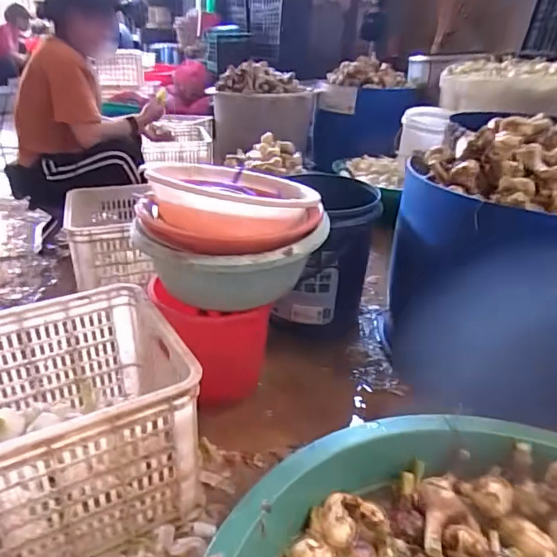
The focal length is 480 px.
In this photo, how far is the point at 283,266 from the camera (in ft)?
2.748

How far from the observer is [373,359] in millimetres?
1243

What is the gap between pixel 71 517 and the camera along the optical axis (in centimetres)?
68.2

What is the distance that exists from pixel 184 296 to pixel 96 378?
281 mm

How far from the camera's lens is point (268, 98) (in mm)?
2731

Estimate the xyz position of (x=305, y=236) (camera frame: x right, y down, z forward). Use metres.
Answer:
(0.046, -0.076, 0.868)

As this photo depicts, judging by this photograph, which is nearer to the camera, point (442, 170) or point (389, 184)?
point (442, 170)

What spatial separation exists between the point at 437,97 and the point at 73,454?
7.332ft

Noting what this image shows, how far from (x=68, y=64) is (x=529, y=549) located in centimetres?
168.8

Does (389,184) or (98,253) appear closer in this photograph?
(98,253)

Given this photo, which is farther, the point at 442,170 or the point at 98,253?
the point at 98,253

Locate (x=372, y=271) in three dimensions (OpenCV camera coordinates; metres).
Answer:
(0.317, -0.026, 1.677)

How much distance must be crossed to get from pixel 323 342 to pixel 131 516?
0.668m

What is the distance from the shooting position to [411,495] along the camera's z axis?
0.722 meters

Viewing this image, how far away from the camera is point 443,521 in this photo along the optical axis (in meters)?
0.668

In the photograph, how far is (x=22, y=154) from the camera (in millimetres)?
1636

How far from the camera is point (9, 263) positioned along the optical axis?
1.767 metres

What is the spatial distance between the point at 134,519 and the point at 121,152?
4.054 ft

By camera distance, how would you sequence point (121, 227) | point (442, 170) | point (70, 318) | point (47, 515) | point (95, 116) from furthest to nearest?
point (95, 116) > point (121, 227) > point (442, 170) > point (70, 318) > point (47, 515)

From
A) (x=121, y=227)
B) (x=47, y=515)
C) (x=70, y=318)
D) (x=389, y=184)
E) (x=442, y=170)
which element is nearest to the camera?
(x=47, y=515)

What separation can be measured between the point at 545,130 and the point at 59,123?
140.9 cm

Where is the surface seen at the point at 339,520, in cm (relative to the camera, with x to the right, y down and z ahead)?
(8.1, 33.1, 66.5)

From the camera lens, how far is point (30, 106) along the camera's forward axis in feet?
5.091
